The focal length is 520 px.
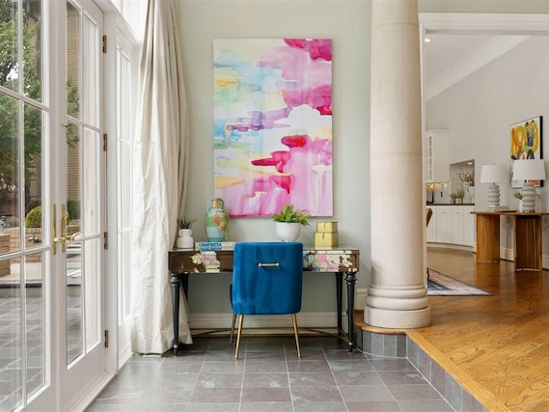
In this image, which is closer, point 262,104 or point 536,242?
point 262,104

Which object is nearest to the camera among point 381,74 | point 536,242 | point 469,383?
point 469,383

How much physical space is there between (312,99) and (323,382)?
7.38 feet

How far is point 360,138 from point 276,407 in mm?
2365

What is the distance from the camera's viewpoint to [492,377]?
8.58ft

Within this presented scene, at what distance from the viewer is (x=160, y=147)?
12.3 ft

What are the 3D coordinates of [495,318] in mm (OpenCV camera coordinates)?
(1700, 868, 3968)

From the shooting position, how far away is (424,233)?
13.1ft

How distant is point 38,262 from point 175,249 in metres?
1.60

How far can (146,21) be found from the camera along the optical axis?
3.75 m

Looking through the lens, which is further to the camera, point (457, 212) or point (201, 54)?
point (457, 212)

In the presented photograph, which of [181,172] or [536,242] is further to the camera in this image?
[536,242]

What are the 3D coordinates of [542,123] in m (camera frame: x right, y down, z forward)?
(3.67, -1.14, 7.04)

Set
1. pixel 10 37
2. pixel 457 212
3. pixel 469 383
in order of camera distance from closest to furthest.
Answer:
pixel 10 37, pixel 469 383, pixel 457 212

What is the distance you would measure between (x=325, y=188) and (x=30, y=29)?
8.47ft

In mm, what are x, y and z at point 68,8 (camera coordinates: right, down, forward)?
(-1061, -1022, 2713)

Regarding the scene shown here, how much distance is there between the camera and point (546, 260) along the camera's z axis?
6.93 metres

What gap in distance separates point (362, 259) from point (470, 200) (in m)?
6.79

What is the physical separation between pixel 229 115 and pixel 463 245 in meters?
6.90

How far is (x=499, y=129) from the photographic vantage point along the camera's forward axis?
27.5 ft

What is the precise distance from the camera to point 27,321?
2.19 metres

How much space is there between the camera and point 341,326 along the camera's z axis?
4193mm

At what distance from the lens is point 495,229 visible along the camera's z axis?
7910mm
